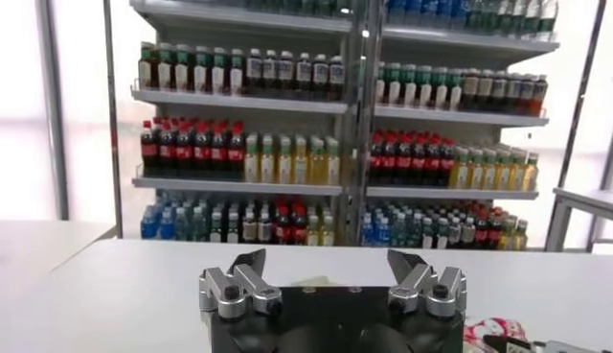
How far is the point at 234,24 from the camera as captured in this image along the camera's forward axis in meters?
1.294

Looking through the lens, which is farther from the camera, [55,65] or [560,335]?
[55,65]

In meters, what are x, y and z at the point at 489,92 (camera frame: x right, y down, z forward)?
(0.822, -0.396, 1.424)

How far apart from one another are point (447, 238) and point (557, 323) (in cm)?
109.4

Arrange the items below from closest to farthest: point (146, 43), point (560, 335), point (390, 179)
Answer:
point (560, 335) → point (146, 43) → point (390, 179)

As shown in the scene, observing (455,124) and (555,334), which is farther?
(455,124)

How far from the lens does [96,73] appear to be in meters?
1.640

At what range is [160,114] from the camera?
4.891ft

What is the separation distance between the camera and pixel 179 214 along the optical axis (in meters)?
1.288

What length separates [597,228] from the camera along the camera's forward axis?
2.113 meters

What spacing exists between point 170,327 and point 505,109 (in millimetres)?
1621

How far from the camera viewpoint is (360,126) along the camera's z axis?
48.51 inches

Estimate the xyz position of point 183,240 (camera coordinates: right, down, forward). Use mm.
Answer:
(-534, 255, 1327)

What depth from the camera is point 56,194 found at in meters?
1.705

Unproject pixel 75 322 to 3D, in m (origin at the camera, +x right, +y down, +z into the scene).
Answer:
(-0.265, 0.161, 0.352)

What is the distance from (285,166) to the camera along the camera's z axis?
1344 mm

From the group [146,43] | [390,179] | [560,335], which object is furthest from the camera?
[390,179]

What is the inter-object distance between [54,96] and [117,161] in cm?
84.8

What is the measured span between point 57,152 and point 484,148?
86.33 inches

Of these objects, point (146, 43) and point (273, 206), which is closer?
point (146, 43)

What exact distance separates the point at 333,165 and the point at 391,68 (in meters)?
0.493

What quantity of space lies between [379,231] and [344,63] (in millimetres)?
763

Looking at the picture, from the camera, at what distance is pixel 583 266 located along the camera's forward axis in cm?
60.5
